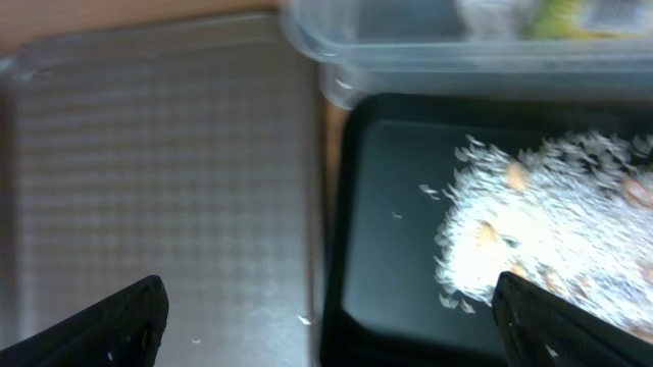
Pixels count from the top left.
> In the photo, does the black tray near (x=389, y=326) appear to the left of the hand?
No.
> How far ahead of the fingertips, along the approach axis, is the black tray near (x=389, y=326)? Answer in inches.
3.9
